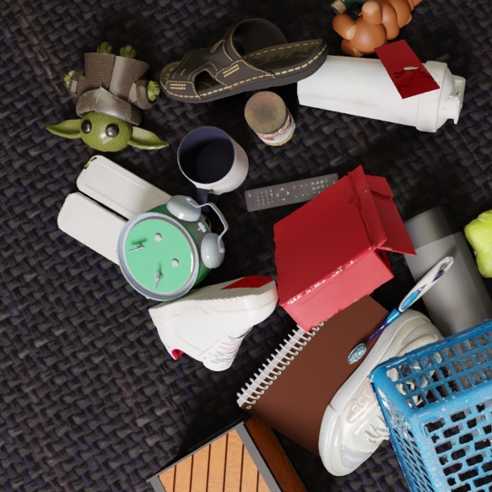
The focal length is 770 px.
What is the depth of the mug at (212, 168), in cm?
106.7
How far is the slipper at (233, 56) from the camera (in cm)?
104.6
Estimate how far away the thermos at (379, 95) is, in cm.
105.7
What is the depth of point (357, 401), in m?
0.94
